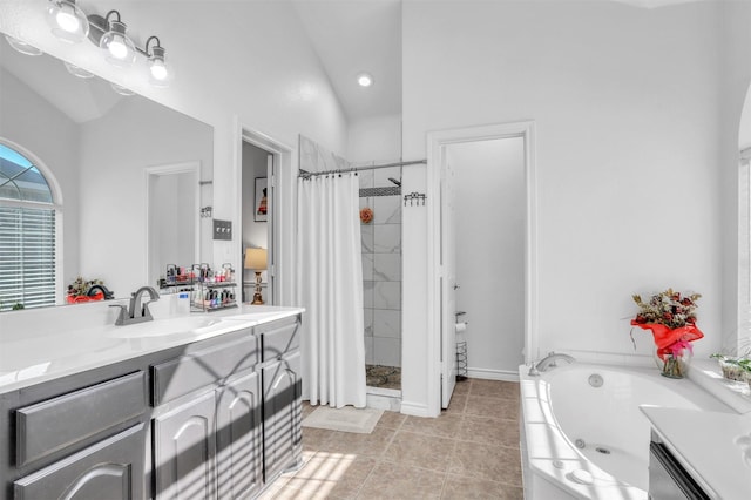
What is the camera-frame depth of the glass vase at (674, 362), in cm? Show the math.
Opposite edges: (657, 358), (692, 358)
True size across the line of sight ≈ 20.8 cm
Size in the image = 692 - 657 = 35 px
Focal length ≈ 380 px
Distance from the camera = focal length * true size / size in the image = 380 * 20.8 / 35 = 225.8 cm
